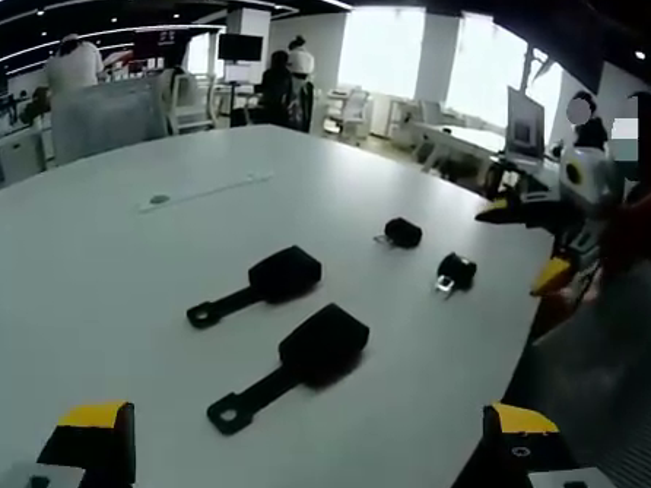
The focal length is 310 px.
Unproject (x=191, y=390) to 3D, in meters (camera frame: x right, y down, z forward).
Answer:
(-0.111, 0.123, 0.221)

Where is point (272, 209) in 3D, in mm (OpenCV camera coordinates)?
(-92, -60, 529)

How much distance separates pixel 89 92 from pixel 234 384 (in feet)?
3.729

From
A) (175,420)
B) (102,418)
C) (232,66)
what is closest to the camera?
(102,418)

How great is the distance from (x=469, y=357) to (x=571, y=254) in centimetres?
15.6

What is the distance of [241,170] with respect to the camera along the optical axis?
69.8 centimetres

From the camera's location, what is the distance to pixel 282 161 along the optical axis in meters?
0.792

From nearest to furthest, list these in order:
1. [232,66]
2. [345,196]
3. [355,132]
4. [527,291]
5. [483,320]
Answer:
[483,320], [527,291], [345,196], [232,66], [355,132]

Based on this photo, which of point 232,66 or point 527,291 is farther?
point 232,66

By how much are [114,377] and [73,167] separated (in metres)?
0.852

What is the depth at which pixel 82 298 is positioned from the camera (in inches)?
11.10

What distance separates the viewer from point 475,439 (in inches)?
8.14

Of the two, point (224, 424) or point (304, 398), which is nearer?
point (224, 424)

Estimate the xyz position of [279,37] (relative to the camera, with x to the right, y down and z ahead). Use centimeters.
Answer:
(-92.9, -454.1, 562.4)

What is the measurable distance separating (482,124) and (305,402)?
433.8 centimetres

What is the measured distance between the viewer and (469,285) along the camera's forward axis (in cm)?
40.0

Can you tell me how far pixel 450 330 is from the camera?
32.2 centimetres

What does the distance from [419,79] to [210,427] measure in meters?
5.022

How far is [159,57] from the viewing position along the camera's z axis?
8.903 ft

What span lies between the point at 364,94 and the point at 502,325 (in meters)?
4.448

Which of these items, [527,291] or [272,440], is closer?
[272,440]

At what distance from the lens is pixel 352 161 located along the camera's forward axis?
0.859 meters

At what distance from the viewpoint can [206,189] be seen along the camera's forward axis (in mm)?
585
